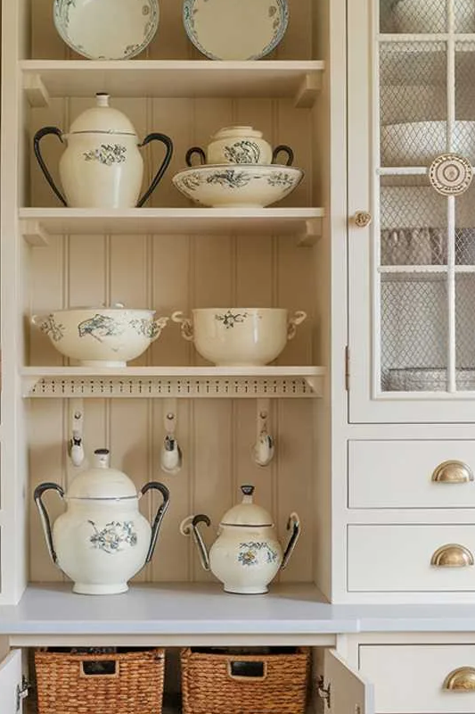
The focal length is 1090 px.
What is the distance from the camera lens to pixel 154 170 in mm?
2697

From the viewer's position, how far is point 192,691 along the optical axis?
220 centimetres

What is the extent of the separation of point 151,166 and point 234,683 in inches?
49.4

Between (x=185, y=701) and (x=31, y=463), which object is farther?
(x=31, y=463)

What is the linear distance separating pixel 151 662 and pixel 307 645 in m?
0.33

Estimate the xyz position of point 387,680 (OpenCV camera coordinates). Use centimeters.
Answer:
(31, 66, 222)

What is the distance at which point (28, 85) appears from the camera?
2.44 m

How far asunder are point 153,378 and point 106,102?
2.09 ft

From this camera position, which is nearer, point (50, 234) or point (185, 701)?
point (185, 701)

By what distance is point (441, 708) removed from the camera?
223 centimetres

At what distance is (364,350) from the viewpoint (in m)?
2.39

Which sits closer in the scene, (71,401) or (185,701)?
(185,701)

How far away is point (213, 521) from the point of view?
265 centimetres

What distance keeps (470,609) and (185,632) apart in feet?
2.01

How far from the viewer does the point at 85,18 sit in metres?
2.54

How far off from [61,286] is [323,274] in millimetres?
649

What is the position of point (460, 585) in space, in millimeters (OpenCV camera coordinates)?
(482, 497, 2375)

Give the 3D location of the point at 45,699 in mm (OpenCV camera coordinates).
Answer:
(-390, 697, 2169)

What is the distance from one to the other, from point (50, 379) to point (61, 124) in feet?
2.08

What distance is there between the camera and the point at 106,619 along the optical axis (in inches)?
84.9

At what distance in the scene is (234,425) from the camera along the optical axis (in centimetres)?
268
